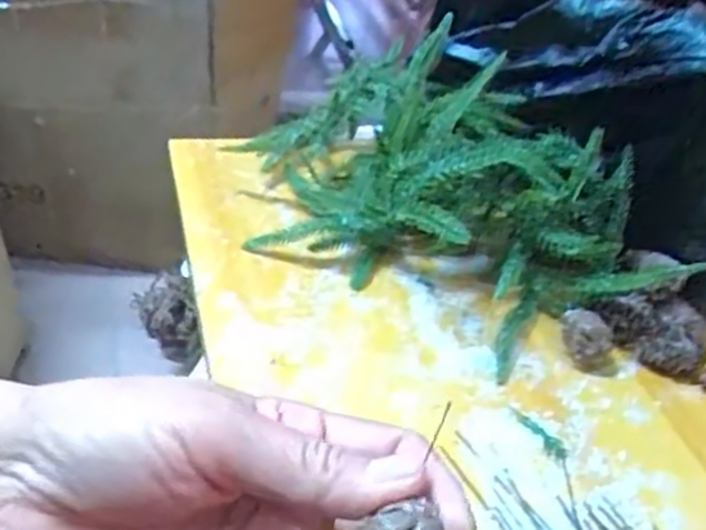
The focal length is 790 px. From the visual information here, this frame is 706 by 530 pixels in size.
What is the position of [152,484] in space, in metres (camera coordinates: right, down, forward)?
(-0.051, 0.055, 0.201)

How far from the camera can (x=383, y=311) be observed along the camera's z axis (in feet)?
1.41

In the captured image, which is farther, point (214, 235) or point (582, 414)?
point (214, 235)

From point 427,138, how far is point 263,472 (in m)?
0.27

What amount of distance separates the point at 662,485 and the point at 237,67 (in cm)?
95.8

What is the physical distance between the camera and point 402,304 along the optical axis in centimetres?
43.8

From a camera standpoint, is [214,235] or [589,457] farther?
[214,235]

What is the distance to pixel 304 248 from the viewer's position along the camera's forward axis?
451 millimetres

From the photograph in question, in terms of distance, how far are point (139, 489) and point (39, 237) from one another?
0.99m

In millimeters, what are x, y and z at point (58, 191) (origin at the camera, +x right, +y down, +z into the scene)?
(-398, -99, 1085)

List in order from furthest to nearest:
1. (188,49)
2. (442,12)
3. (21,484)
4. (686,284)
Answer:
(188,49)
(442,12)
(686,284)
(21,484)

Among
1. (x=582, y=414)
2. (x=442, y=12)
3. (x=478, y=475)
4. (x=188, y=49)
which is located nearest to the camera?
(x=478, y=475)

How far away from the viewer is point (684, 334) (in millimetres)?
414

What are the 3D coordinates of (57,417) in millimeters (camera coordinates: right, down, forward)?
(-77, 40, 208)

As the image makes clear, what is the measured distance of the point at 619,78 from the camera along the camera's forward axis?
16.07 inches

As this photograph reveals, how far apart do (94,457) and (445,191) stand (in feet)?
0.88

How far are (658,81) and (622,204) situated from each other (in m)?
0.07

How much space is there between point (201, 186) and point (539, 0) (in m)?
0.23

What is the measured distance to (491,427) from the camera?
0.37 meters

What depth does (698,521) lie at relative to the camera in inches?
13.22

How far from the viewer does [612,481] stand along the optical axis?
353 mm

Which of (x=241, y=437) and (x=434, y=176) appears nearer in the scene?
(x=241, y=437)

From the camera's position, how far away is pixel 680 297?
432mm
